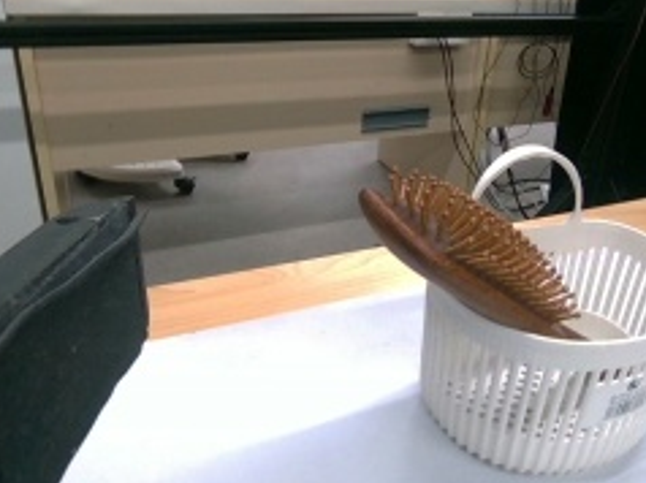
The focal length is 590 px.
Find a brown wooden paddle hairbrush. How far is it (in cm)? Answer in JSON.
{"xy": [451, 240], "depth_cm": 26.6}
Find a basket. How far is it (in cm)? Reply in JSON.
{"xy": [544, 402], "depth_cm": 30.2}
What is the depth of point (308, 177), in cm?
214.6
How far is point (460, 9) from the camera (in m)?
1.562
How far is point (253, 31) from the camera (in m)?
1.076
